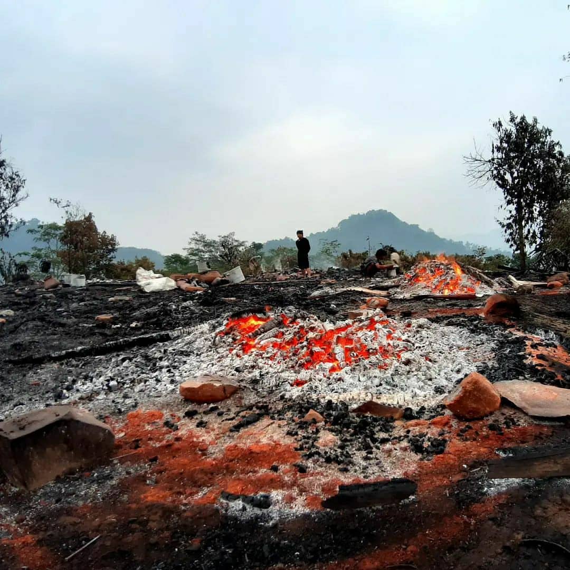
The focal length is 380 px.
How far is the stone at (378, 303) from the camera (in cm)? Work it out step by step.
Opposite edges: (366, 302), (388, 302)
True span ≈ 40.8 cm
Span in the image = 388 - 366 = 22 px
Depth = focal length * true span / span in the image = 380 * 40.8 / 22 = 704.7 cm
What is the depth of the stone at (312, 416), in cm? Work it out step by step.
Opposite edges: (302, 419), (324, 419)
True span ≈ 19.6 cm
Span in the image = 324 - 302 = 22 px
Depth = focal length * true span / span in the image = 380 * 19.6 / 22 = 338.5 cm
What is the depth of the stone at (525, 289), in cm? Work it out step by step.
Opposite edges: (516, 290), (533, 290)
True span ≈ 34.6 cm
Span in the image = 533 - 516 = 17 px
Depth = focal length * true span / span in the image = 380 * 34.6 / 17 = 773.4 cm
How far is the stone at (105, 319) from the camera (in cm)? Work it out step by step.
Opposite edges: (94, 318), (113, 319)
True span ≈ 33.7 cm
Span in the image = sqrt((113 - 94)^2 + (319 - 318)^2) = 19 px
Depth = focal length * true span / span in the image = 380 * 33.7 / 19 = 674.0 cm
